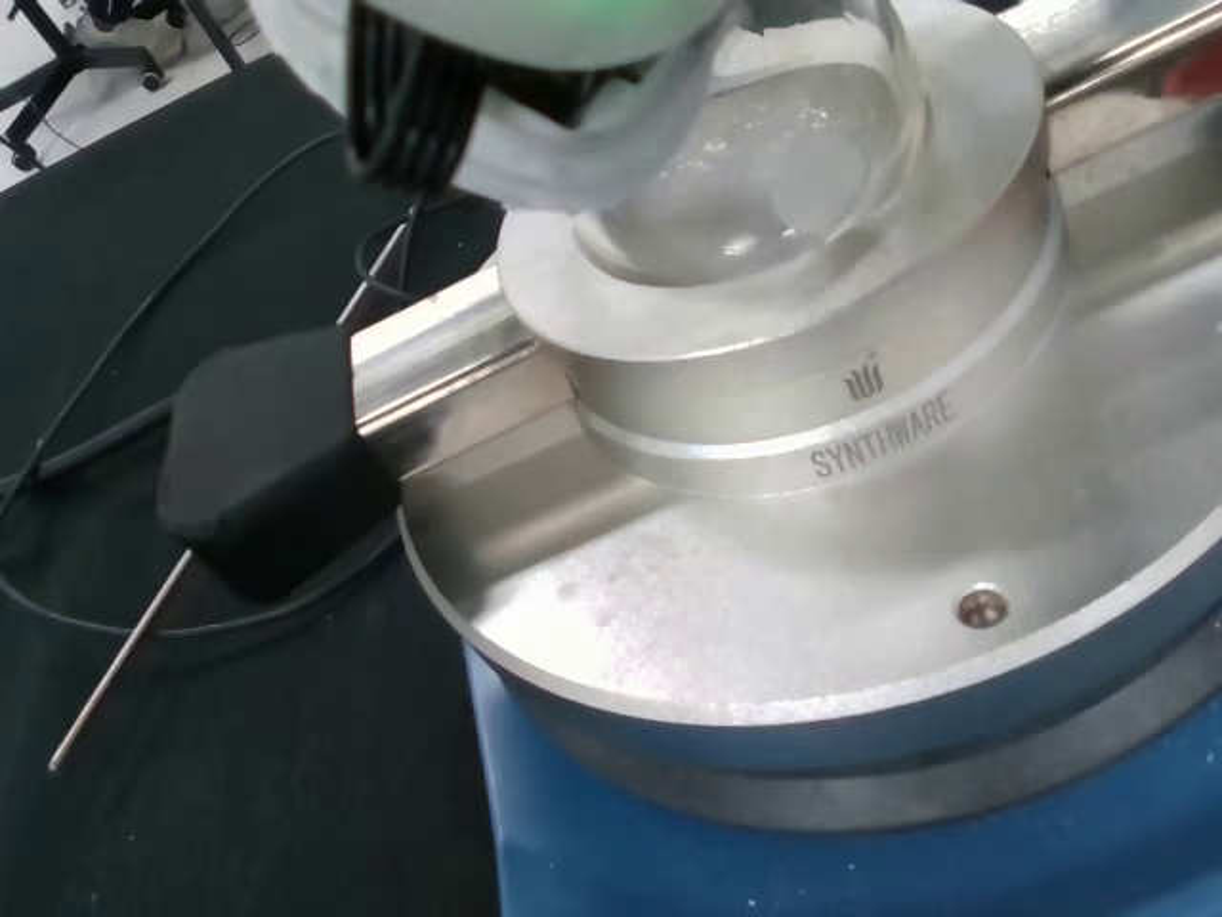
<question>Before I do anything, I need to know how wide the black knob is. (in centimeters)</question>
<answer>Around 3.2 cm, I'd say.</answer>
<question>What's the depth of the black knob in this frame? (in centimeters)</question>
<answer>Looks like 16.6 cm.</answer>
